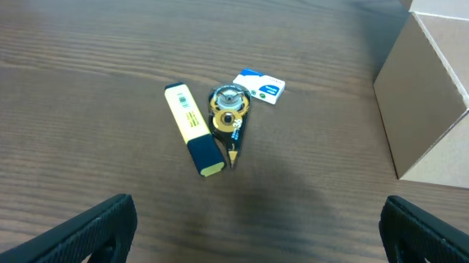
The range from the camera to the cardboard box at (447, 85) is 0.20 meters.
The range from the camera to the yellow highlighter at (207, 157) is 0.24 meters.
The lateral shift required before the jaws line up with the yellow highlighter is 0.04 meters to the left.
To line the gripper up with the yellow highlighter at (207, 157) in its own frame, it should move 0.04 meters to the left and 0.06 meters down.
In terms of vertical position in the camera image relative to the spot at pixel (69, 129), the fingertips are further down.
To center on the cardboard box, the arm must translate right.
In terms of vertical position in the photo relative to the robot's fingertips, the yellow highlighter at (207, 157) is further up.
